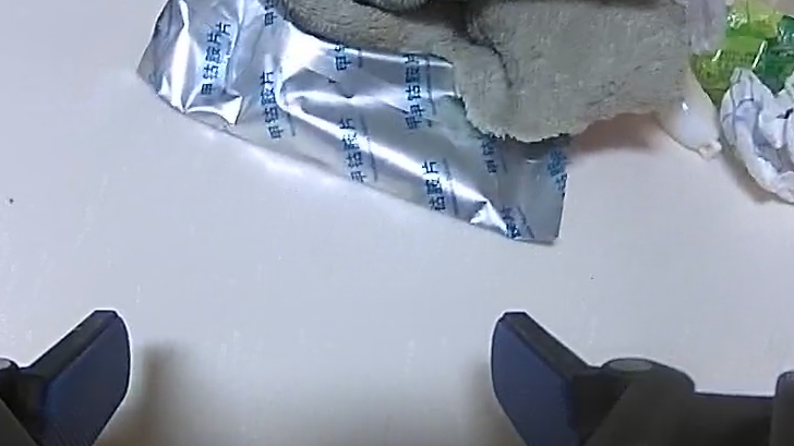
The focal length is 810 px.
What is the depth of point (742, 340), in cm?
22.5
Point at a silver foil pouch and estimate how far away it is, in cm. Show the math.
Location: (380, 120)
Endpoints: (157, 21), (564, 189)
Size in the image = sqrt((564 - 157)^2 + (189 - 21)^2) = 440 px
True size: about 13.9 cm
Depth = focal length * true size / size in the image = 810 * 13.9 / 440 = 25.6 cm
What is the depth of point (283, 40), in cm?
24.5
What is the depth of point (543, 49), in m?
0.238
